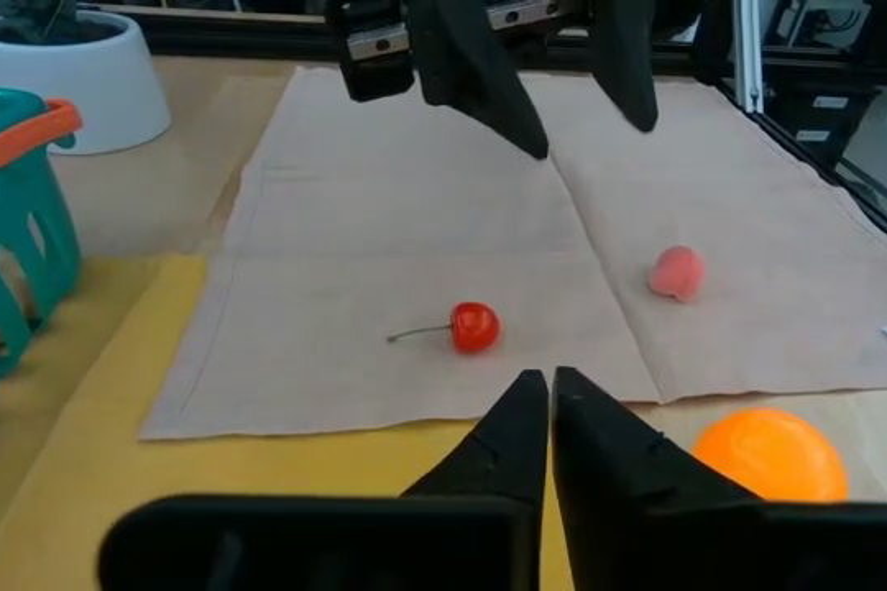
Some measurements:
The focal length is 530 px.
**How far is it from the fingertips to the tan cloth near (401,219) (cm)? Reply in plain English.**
Distance is 26.2 cm.

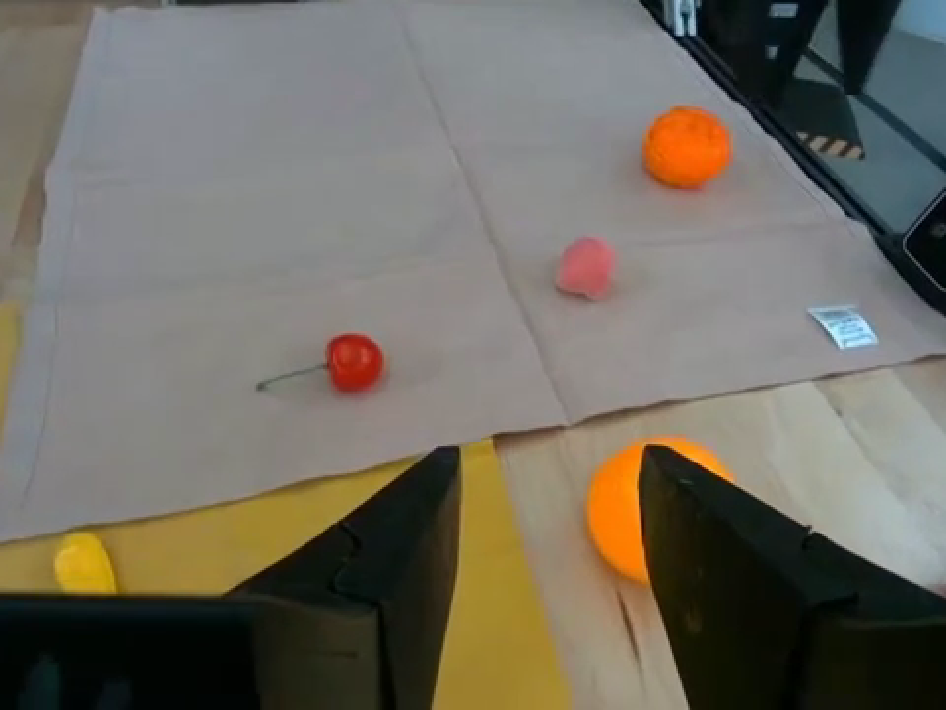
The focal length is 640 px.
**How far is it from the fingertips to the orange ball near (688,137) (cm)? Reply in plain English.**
Distance is 33.3 cm.

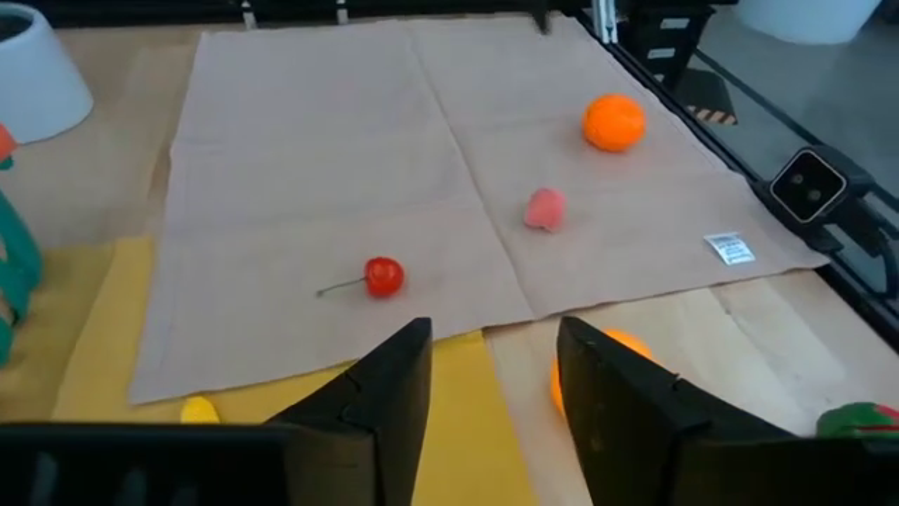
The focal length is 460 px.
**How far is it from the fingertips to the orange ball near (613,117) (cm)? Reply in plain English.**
Distance is 33.6 cm.

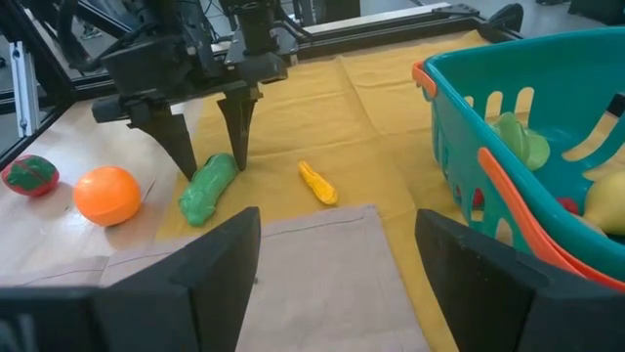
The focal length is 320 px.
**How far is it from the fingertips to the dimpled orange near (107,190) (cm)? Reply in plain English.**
Distance is 25.7 cm.

